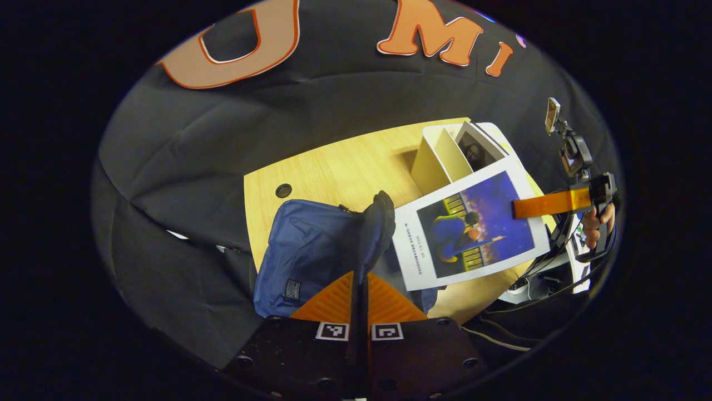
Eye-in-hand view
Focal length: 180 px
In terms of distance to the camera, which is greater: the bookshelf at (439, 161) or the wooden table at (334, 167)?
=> The wooden table.
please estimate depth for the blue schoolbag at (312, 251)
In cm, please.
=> 34 centimeters.
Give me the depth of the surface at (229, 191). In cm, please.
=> 55 centimeters.
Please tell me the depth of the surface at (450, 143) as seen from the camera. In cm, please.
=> 43 centimeters.
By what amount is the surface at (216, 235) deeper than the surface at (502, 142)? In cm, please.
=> 16 centimeters.
